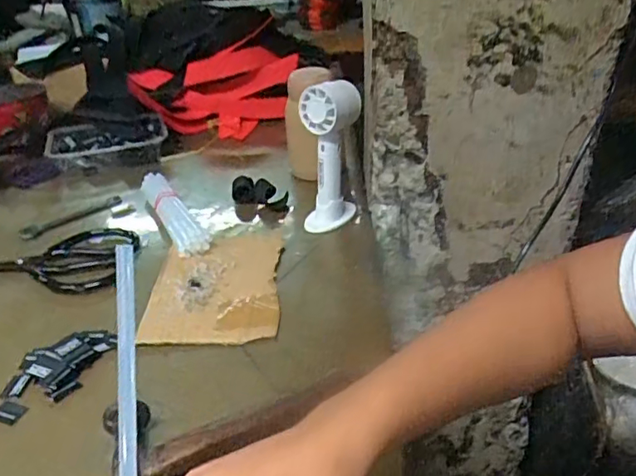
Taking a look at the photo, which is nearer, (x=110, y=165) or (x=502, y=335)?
(x=502, y=335)

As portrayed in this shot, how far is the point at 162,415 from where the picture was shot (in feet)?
1.423

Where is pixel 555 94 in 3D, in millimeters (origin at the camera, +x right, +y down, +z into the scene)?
(215, -130, 513)

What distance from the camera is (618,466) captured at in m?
0.739

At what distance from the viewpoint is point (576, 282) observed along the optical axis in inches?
15.14

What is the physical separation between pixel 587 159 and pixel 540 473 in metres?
0.471

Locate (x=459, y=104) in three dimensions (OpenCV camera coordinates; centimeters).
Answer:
(13.1, -12.4, 52.6)

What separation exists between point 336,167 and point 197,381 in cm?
29.6

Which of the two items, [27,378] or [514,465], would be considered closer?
[27,378]

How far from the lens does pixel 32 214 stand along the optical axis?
0.758 m

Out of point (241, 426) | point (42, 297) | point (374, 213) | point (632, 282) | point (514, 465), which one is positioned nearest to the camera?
point (632, 282)

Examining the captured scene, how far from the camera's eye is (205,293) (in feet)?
1.823

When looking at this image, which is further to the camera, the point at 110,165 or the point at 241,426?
the point at 110,165

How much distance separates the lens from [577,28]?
0.485 m

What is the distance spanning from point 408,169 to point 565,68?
0.169 meters

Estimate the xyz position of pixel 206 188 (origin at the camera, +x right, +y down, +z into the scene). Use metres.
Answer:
(-0.156, -0.069, 0.794)

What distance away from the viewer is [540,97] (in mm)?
516

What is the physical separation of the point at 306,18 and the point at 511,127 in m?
1.039

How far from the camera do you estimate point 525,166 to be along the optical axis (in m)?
0.553

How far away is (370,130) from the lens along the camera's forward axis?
63.5 centimetres

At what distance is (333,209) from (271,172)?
0.513ft

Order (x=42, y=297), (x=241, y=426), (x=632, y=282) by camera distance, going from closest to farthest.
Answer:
(x=632, y=282) < (x=241, y=426) < (x=42, y=297)

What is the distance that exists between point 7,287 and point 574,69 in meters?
0.598
